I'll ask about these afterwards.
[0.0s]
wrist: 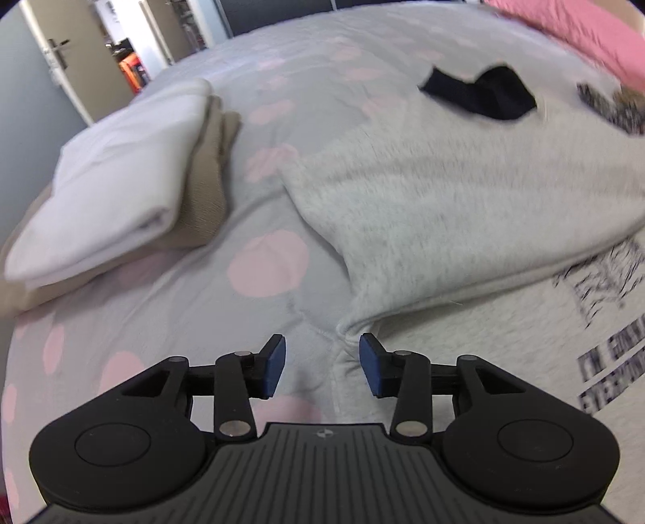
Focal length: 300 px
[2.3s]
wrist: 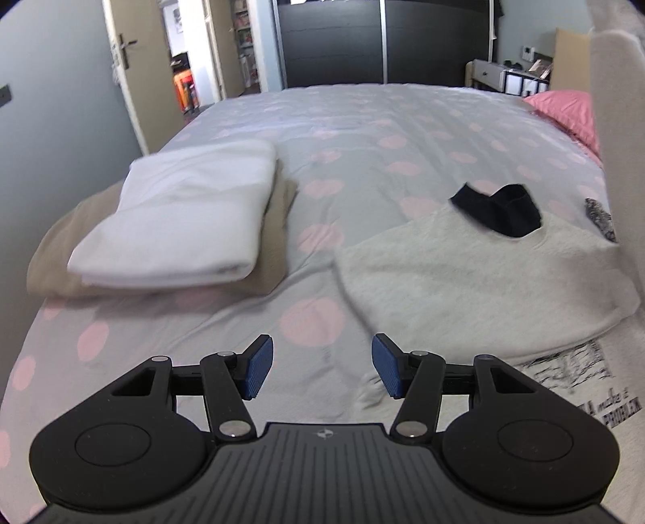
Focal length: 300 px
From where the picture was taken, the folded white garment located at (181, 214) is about 34.6 cm away.
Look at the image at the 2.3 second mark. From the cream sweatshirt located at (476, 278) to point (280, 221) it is 26.1 cm.
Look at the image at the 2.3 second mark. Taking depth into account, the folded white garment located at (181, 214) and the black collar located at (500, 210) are 44.7 cm apart.
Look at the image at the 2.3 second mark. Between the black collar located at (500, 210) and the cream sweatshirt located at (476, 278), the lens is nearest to the cream sweatshirt.
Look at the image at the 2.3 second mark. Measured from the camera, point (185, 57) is 294.0 cm away.
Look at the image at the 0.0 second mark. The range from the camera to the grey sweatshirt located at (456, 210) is 22.4 cm.
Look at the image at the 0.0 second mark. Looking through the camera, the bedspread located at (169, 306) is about 25.3 cm away.
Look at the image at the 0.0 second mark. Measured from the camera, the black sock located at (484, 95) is 27.9 cm away.
